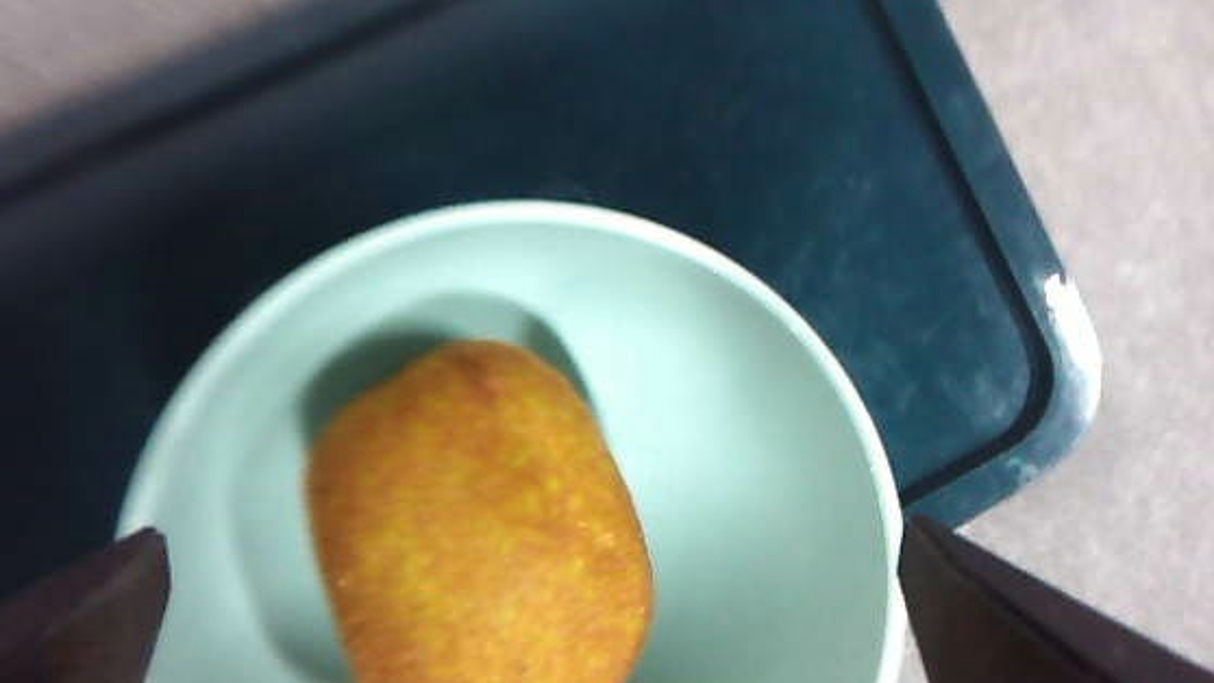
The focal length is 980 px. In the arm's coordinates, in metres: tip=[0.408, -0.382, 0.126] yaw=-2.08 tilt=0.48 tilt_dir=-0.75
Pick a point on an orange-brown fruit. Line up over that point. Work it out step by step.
Orange-brown fruit: at (486, 566)
Going straight down, the gripper lands at: (512, 515)
Offset right in the image ~ -0.005 m
Offset up in the image ~ -0.008 m
Image right, in the arm's axes = (cos(yaw), sin(yaw)) = (cos(-2.08), sin(-2.08)) = (-0.487, -0.873)
Image up, in the arm's axes = (-sin(yaw), cos(yaw)) = (0.873, -0.487)
Move = offset right * image right + offset up * image up = -0.005 * (-0.487, -0.873) + (-0.008) * (0.873, -0.487) = (-0.005, 0.008) m
New position = tip + move = (0.408, -0.382) + (-0.005, 0.008) = (0.403, -0.374) m
Length of the move = sqrt((-0.005)**2 + 0.008**2) = 0.009 m
Already lined up (within 0.02 m)? 0.009 < 0.02, so yes
